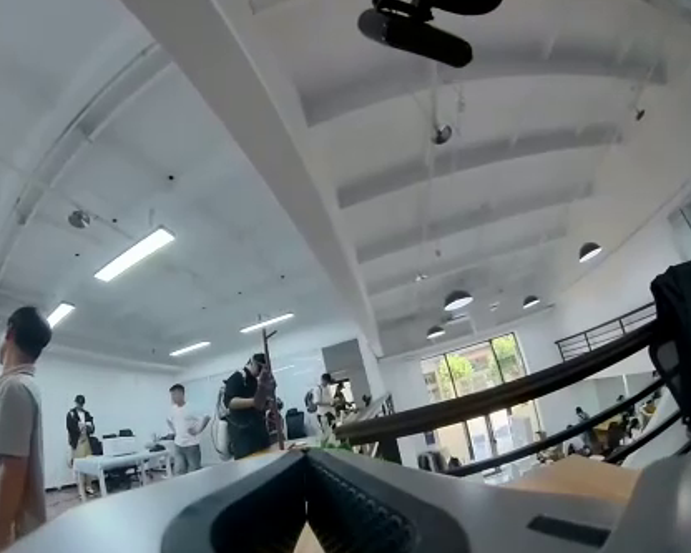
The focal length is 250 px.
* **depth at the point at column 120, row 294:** 118in
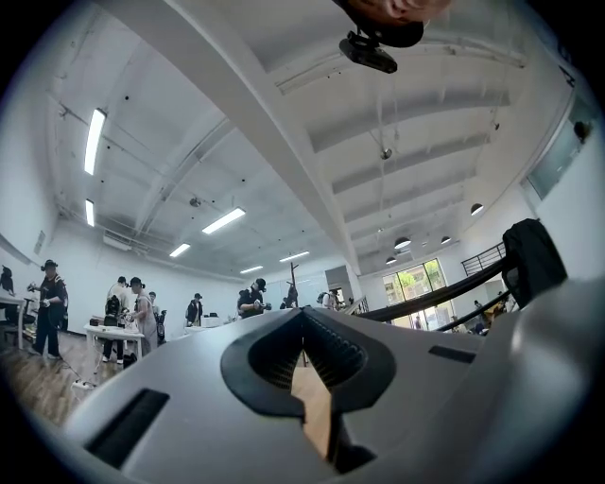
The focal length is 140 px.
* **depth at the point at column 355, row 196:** 135in
